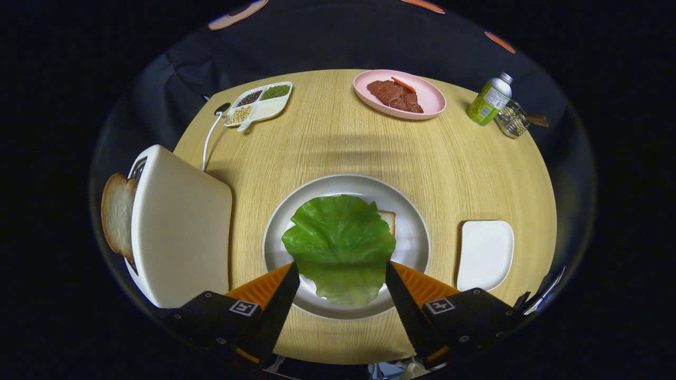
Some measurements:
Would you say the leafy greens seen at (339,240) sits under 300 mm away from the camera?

Yes.

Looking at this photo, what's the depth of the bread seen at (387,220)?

215 mm.

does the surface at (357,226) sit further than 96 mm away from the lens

Yes.

